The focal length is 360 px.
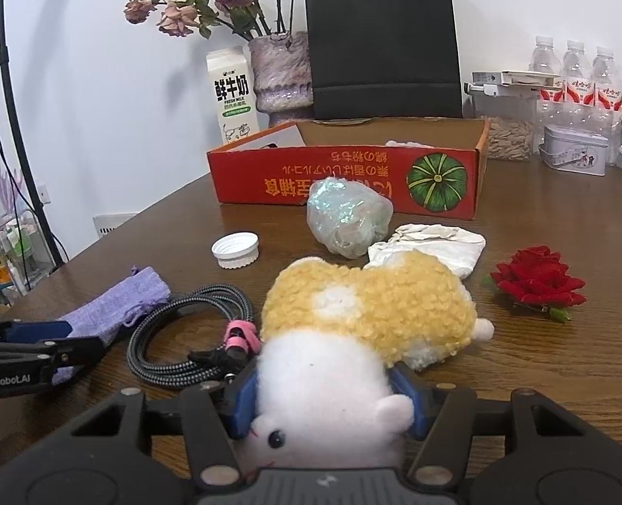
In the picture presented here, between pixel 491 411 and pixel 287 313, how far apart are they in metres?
0.08

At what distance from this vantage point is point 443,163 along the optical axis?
0.31 metres

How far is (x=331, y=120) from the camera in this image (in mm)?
577

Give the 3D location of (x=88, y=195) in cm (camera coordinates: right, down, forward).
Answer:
(-80.8, -22.2, 113.6)

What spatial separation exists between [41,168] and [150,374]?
151.8 centimetres

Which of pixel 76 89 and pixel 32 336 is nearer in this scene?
pixel 32 336

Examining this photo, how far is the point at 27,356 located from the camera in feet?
0.48

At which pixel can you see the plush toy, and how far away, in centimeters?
(367, 312), 13.6 centimeters

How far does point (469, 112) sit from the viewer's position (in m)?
0.52

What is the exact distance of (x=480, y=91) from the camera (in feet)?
1.54

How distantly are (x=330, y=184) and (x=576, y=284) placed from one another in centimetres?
19.1

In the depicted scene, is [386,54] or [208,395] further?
[386,54]

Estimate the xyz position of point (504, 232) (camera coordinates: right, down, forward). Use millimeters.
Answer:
(174, -21, 295)

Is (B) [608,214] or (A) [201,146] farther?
(A) [201,146]

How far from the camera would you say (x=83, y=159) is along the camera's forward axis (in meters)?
1.06

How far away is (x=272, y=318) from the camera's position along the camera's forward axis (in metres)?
0.14

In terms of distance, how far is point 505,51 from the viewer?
1.684ft

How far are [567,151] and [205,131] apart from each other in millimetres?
771
